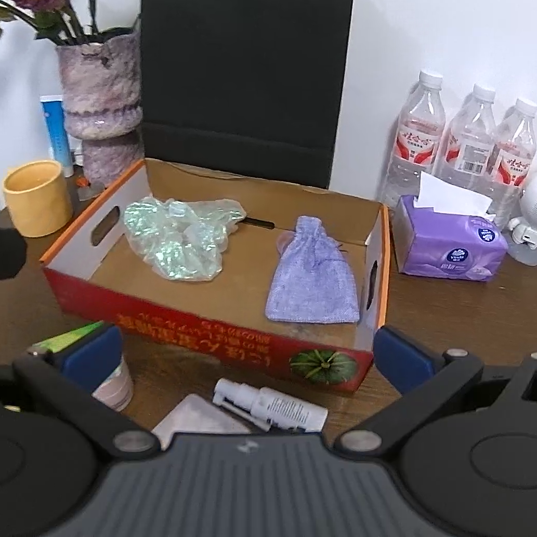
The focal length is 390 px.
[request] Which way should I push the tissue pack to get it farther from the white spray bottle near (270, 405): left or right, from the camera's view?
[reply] Right
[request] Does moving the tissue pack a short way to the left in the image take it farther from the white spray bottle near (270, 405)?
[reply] No
